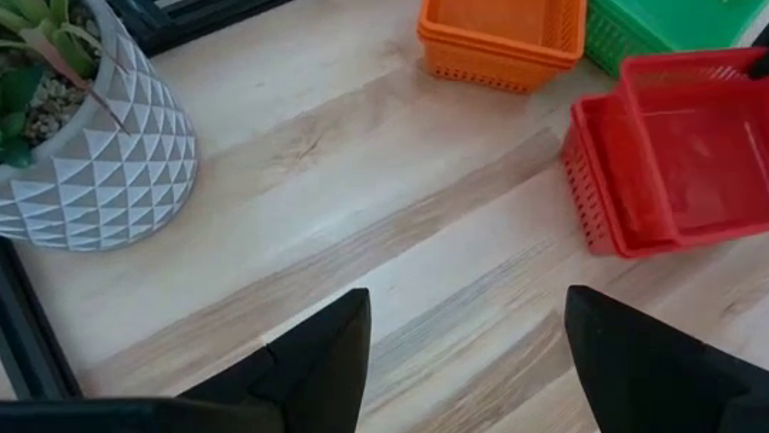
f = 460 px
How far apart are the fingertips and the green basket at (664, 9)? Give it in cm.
43.8 centimetres, roughly.
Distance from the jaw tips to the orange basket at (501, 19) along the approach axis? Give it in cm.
32.4 centimetres from the fingertips.
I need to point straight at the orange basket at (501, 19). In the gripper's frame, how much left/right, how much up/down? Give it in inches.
Move the gripper 2.0 inches right and 3.5 inches up.
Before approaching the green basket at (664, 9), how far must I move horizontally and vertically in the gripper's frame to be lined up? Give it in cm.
The sideways and vertical offset from the gripper's axis to the green basket at (664, 9) is 20.9 centimetres right and 10.2 centimetres up.
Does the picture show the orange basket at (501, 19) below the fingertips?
No.
